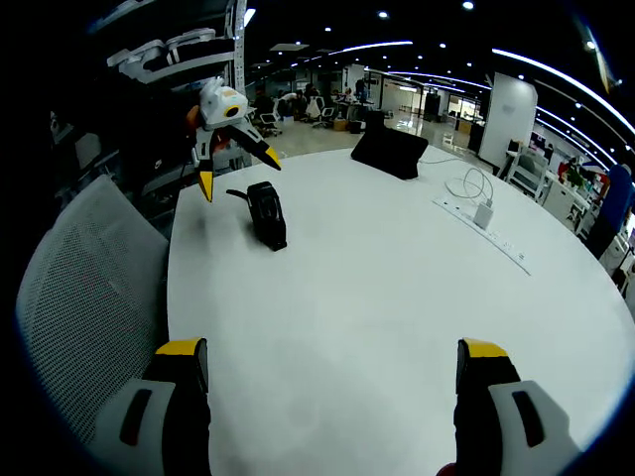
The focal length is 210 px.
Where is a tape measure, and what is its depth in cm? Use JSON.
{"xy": [266, 212], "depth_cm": 30.1}
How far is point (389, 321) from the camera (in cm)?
23.3
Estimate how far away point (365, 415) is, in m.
0.151
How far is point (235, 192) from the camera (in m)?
0.478
